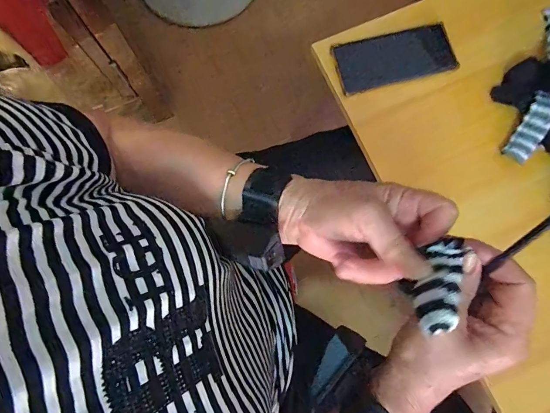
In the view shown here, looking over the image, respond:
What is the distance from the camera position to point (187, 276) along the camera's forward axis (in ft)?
0.76

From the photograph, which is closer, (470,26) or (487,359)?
(487,359)

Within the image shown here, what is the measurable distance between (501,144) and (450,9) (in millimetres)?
204

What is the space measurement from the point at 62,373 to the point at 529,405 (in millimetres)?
490

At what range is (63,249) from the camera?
0.18 meters

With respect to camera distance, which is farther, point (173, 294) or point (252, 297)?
point (252, 297)

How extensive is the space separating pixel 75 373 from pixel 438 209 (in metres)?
0.25

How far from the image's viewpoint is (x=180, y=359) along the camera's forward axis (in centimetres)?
21.5

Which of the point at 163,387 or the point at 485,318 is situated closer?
the point at 163,387

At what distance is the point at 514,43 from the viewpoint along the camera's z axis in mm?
490

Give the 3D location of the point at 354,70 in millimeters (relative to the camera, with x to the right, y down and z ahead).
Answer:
(108, -185, 466)

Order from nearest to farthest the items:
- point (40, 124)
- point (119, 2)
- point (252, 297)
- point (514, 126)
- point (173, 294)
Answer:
1. point (173, 294)
2. point (40, 124)
3. point (252, 297)
4. point (514, 126)
5. point (119, 2)

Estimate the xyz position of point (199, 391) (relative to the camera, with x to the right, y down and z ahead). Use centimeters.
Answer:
(-4.8, 11.8, 21.8)

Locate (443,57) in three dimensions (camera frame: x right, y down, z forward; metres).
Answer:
(0.235, -0.207, 0.477)

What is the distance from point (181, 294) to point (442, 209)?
195mm

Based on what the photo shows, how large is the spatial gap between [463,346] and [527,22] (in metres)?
0.51

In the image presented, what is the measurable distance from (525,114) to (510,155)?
0.06m

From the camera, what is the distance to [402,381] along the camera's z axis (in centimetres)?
25.6

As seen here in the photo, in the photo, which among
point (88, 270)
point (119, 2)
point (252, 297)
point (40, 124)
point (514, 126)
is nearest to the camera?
point (88, 270)

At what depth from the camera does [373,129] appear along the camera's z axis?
461 mm

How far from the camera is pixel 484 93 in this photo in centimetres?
47.4

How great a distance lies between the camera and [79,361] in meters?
0.17

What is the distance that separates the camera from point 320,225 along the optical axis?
0.883 ft
